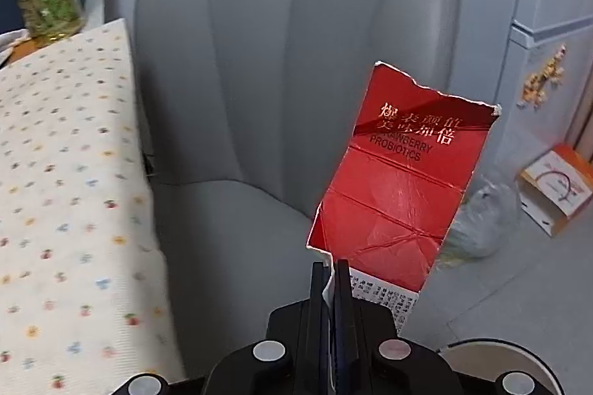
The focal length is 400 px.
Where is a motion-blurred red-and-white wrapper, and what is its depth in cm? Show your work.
Position in the image: (392, 198)
Edge pixels: (335, 173), (451, 219)
Size in pixels = √((451 - 335)² + (219 - 173)²) = 125 px
Real size ≈ 4.6 cm
Distance = focal length · real size / size in pixels = 400 · 4.6 / 125 = 14.7 cm
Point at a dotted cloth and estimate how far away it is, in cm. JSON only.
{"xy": [29, 277], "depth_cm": 19.0}
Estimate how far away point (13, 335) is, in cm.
16.2
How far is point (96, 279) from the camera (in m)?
0.193
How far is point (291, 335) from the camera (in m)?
0.088
